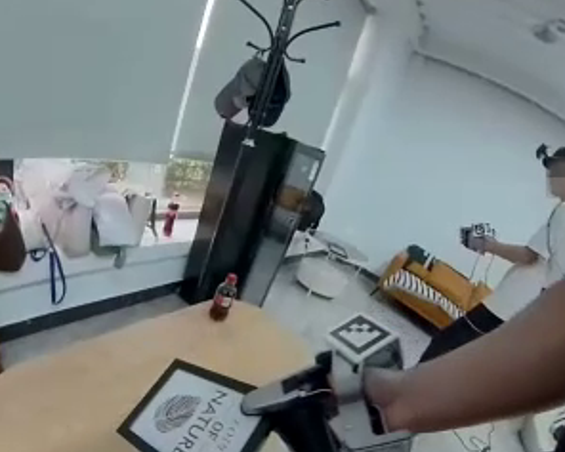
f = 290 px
(1) Roughly how far is point (153, 241) from point (130, 81) in the actual scene (feet)?
Solution: 2.5 ft
(2) how far is point (319, 94) from point (188, 203) in real life
I need it in feet.
Solution: 4.9 ft
(3) From the camera, how far is point (79, 54) (feet)?
Solution: 3.1 ft
(4) Tell me how far into the scene point (130, 81) sits, measured from the camera. I need it in feet.
Solution: 3.8 ft
(5) Which has the lower depth value, point (319, 94) or point (201, 50)?
Solution: point (201, 50)
